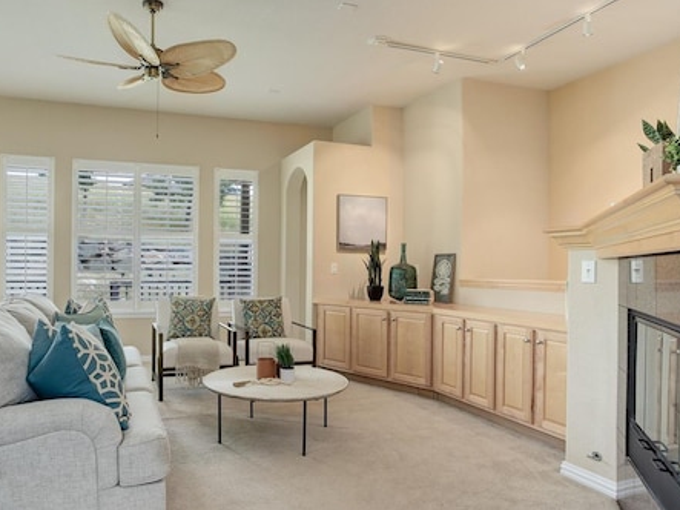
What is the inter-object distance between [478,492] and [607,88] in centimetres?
391

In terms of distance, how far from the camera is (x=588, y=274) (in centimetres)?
297

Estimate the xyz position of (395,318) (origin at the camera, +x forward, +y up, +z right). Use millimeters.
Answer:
(5048, -615, 515)

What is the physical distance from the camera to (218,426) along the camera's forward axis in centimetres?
341

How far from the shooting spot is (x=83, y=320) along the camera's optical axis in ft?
10.5

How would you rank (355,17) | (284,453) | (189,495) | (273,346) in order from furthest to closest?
(273,346), (355,17), (284,453), (189,495)

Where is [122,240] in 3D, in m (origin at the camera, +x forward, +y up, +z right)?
(5.78, 0.17, -2.55)

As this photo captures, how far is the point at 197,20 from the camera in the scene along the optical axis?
3.73 m

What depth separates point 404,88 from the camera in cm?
544

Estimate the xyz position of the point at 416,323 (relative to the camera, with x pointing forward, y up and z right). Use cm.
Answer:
(486, -63, 69)

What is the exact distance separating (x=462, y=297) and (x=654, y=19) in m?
2.64

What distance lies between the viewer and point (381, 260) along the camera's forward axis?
600cm

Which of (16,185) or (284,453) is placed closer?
(284,453)

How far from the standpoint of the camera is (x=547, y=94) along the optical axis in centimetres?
562

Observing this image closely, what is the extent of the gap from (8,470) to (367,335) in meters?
3.77

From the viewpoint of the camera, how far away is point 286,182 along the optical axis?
6.53 metres

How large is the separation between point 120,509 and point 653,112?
4851 millimetres

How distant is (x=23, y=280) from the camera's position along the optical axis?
211 inches

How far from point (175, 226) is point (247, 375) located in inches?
119

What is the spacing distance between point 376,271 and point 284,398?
274cm

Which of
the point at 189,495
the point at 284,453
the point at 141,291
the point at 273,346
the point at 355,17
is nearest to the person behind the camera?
the point at 189,495

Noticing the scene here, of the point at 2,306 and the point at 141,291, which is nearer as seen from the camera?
the point at 2,306
